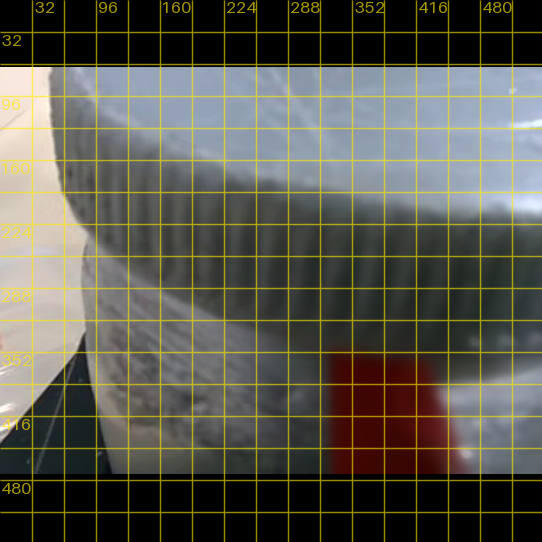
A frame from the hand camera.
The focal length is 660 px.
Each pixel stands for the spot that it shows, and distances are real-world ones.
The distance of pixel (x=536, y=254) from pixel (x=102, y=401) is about 3.9 centimeters.
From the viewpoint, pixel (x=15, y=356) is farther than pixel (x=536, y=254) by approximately 21.2 centimeters.
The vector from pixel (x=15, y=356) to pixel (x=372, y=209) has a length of 24.2 centimeters.
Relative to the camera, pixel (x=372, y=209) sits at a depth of 4.7 centimeters.
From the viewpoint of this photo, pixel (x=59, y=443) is 6.6 centimeters away.
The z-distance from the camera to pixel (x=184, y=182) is 5.1 centimeters.
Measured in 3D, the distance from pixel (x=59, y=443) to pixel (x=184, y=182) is 3.2 centimeters.
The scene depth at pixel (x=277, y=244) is 5.0 centimeters.
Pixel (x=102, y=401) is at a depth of 6.0 centimeters.
